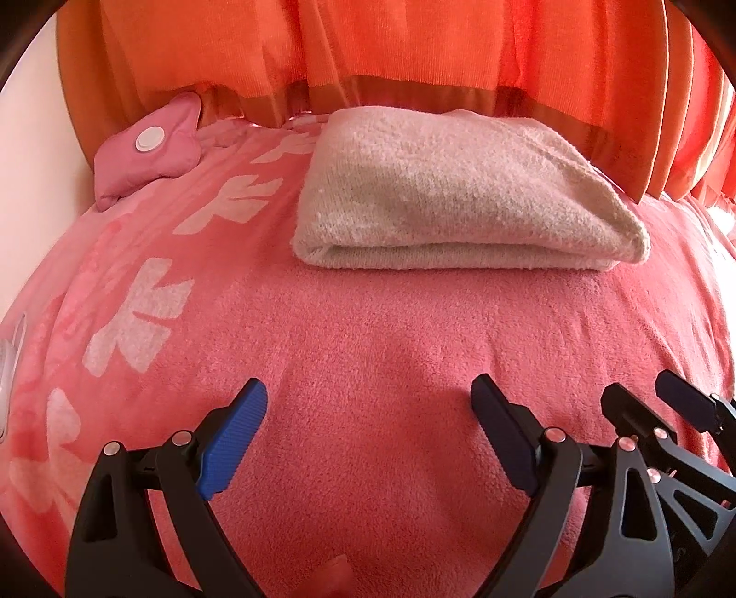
What's the length of the vector from the white button at (147, 143) to the folded cream fleece garment at (460, 198) (millimeters)? Answer: Approx. 442 mm
Estimate the distance from the camera to the white button at (147, 143). [millimeters] Answer: Approx. 276 mm
Along the camera's optical axis, how much farther is the surface at (301, 167) than the pink blanket at (368, 331) (millimeters)? Answer: Approx. 136 mm
What's the distance between the pink blanket at (368, 331) and the surface at (301, 167) (millimeters)? Answer: Approx. 228 mm
What distance is there between the surface at (469, 273) and the surface at (550, 456) (millimeters)? Answer: Approx. 131 mm
